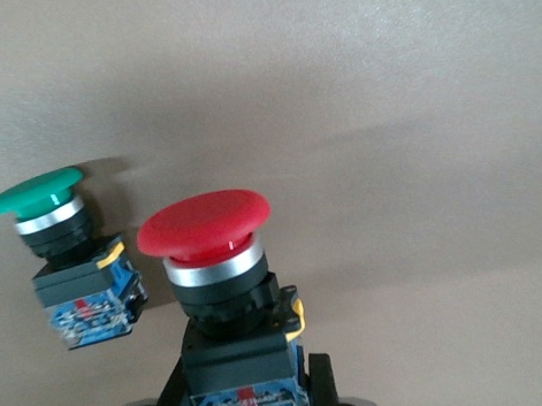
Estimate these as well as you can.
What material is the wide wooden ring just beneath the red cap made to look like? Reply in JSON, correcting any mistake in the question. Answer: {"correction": "The ring beneath the red cap is not wooden; it is silver and looks metallic."}
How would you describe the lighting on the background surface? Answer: The lighting is uneven, with soft shadows across the plain surface and a brighter patch toward the upper right.
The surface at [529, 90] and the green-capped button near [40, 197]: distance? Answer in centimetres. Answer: Approximately 21.8 cm
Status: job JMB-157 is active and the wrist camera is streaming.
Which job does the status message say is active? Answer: JMB-157
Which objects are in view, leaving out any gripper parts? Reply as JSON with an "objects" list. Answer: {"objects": ["push button with a red mushroom cap", "push button with a green mushroom cap"]}
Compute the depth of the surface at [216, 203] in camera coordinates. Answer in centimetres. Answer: Approximately 14.2 cm
